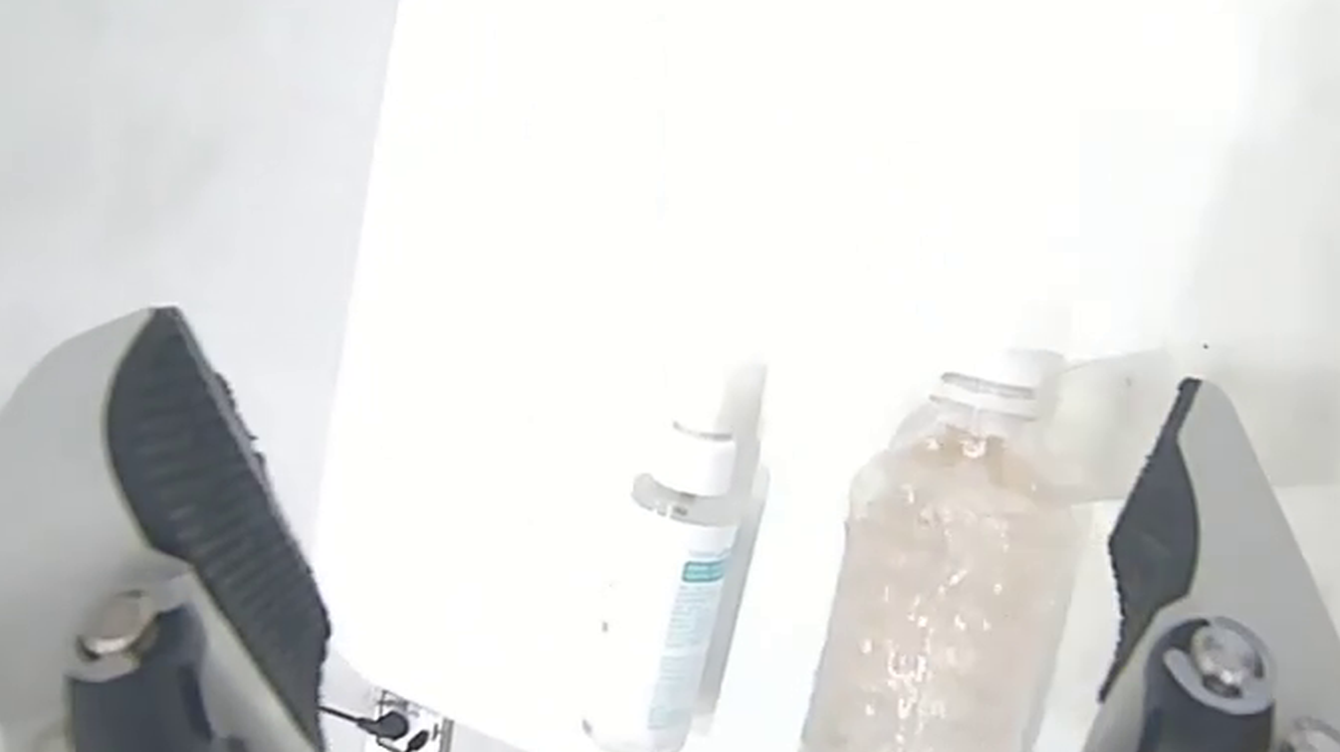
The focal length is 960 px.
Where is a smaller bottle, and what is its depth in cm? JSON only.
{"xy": [679, 532], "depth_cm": 31.9}
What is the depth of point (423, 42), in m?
0.383
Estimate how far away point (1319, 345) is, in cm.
28.1
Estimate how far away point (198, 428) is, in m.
0.103
